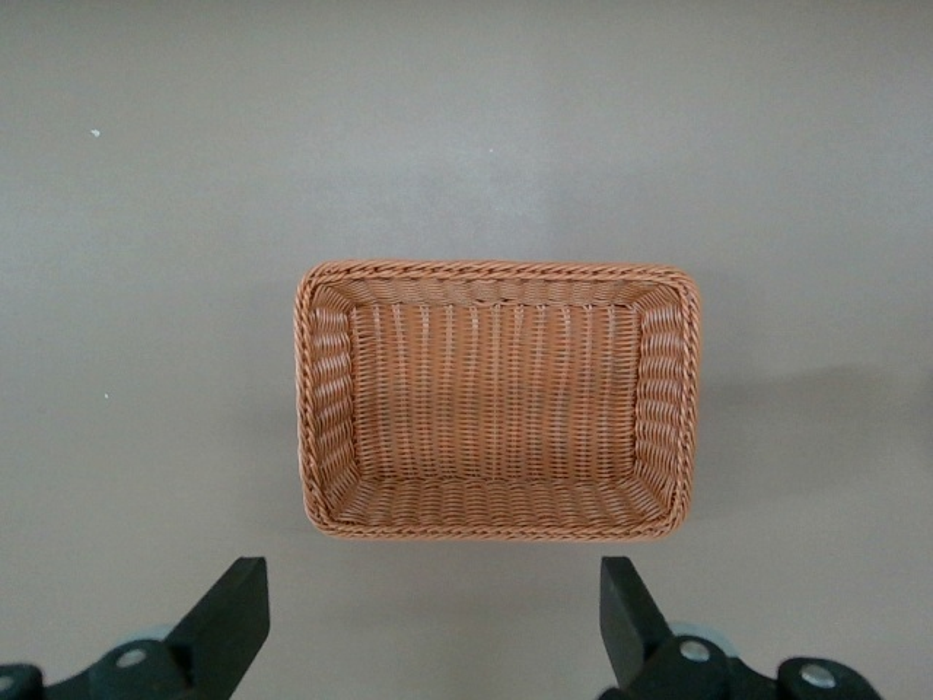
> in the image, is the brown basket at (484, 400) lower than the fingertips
no
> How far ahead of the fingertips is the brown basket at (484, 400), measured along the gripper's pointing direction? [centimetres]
38.0 cm
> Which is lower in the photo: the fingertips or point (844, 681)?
point (844, 681)
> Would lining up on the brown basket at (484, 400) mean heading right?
yes
